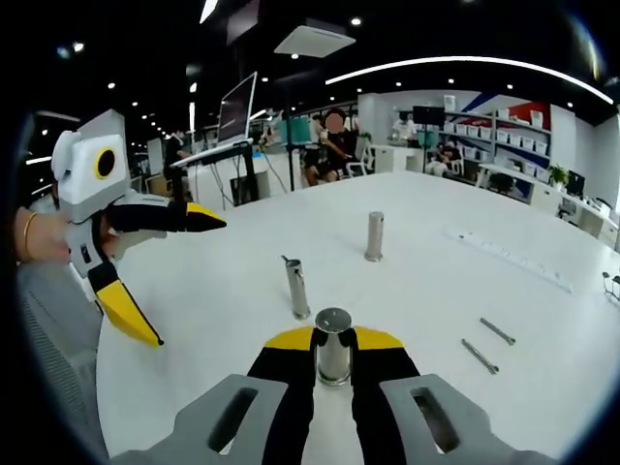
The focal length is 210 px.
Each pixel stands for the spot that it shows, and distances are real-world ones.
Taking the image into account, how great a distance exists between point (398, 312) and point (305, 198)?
42.4cm

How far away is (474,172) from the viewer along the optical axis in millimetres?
3764

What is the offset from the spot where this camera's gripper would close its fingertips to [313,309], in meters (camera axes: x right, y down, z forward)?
(-0.015, 0.013, 0.074)

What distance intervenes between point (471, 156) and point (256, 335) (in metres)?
5.575

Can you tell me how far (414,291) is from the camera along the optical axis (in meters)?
0.213

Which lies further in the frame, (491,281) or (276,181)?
(276,181)

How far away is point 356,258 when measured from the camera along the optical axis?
0.282 m

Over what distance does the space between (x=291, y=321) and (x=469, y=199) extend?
0.643 meters

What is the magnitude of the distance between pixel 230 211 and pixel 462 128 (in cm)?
559.5

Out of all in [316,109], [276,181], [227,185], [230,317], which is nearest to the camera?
[230,317]

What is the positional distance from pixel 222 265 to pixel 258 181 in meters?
1.985

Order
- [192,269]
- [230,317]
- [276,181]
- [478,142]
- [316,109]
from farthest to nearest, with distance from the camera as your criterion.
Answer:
[316,109]
[478,142]
[276,181]
[192,269]
[230,317]

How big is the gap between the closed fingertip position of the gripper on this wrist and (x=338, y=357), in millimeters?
21

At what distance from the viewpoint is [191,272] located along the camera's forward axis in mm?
256

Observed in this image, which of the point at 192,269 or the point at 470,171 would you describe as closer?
the point at 192,269

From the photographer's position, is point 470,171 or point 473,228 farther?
point 470,171

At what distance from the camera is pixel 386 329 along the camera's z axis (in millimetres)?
170

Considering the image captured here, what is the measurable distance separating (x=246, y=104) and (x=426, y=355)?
2.444 ft

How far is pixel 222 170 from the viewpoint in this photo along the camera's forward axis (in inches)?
66.82

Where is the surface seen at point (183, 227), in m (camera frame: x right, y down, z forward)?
(-0.143, -0.009, 0.174)

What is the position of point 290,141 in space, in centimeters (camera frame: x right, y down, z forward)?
(-30.4, -85.2, 170.2)

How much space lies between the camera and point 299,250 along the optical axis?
1.006 feet

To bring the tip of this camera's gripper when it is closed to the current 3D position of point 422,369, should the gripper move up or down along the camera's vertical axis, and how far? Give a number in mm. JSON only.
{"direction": "down", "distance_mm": 47}

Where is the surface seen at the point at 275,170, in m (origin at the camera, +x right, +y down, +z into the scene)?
(-0.504, -0.693, 2.032)

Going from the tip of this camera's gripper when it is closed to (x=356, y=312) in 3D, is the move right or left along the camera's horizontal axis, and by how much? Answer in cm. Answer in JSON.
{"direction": "right", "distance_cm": 2.8}

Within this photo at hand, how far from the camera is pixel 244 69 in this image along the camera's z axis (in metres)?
0.570

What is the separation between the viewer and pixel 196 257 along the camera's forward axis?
294 mm
